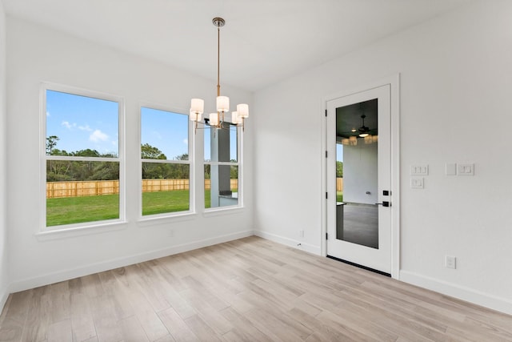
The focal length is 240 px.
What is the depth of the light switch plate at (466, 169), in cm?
247.3
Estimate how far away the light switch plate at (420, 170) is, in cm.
278.1
